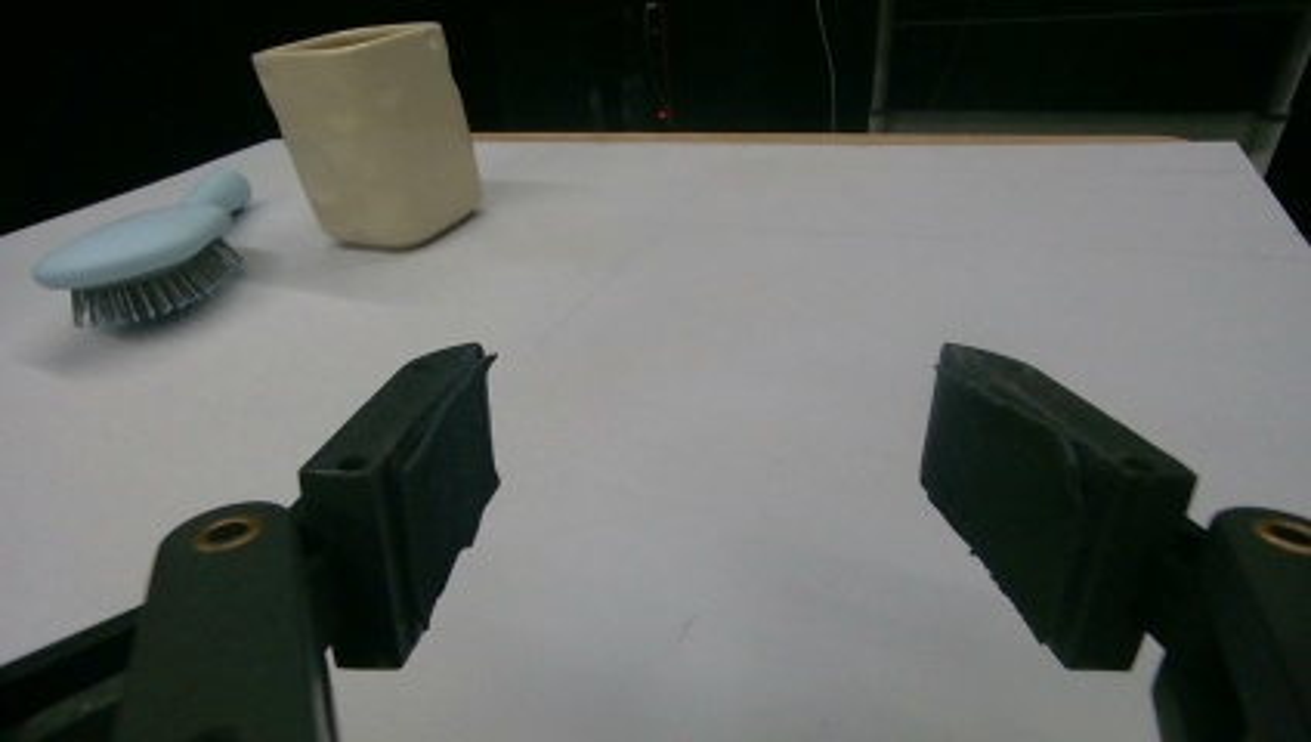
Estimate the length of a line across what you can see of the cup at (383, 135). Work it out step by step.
Real span ≈ 9.5 cm
Opposite edges: (296, 160), (466, 113)
Span in the image = √((466 - 296)² + (160 - 113)²) = 176 px
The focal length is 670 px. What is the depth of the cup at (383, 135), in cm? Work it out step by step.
Distance = focal length · real span / span in the image = 670 · 9.5 / 176 = 36.2 cm
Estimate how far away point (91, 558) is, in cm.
20.2
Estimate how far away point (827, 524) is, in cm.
18.1
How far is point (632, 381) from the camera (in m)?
0.248
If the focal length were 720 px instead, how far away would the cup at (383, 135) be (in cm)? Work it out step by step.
Distance = focal length · real span / span in the image = 720 · 9.5 / 176 = 38.9 cm
